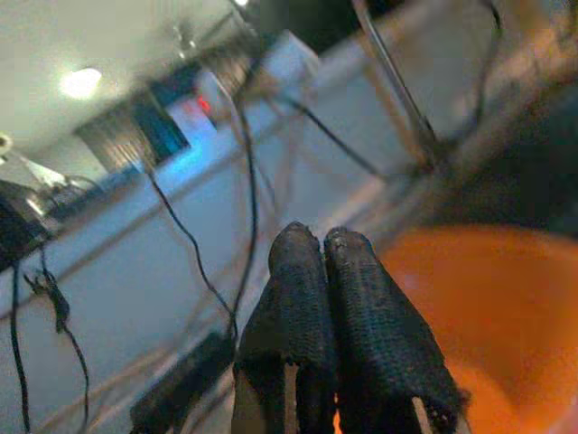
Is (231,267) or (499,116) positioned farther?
(499,116)

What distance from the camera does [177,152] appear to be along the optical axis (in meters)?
0.457

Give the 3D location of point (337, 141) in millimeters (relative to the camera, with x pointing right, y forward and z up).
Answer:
(67, 538, 116)

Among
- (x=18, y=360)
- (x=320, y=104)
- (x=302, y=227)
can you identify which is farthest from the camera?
(x=320, y=104)

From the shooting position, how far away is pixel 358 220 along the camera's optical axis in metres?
0.548

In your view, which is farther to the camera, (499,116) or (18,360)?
(499,116)

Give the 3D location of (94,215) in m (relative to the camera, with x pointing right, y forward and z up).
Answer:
(-0.225, 0.416, 0.006)

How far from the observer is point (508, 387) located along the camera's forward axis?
0.731ft

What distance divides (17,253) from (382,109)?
518 mm

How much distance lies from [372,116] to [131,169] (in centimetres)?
35.7

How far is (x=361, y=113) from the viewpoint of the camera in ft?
1.821

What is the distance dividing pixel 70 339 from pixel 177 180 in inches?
8.61

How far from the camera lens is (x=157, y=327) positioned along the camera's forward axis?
1.488 feet

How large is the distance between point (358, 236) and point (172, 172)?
1.298 feet

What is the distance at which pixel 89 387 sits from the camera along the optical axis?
1.407ft

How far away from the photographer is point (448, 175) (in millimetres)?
526

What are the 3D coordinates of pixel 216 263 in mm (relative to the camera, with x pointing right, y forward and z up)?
(-96, 468, -55)

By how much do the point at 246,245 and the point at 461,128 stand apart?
41.8 cm

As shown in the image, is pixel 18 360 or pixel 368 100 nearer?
pixel 18 360

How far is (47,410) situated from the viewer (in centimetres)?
41.3

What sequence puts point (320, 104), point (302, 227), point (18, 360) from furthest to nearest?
point (320, 104), point (18, 360), point (302, 227)

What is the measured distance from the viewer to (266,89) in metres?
0.479

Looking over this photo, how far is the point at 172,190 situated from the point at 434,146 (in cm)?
36.3
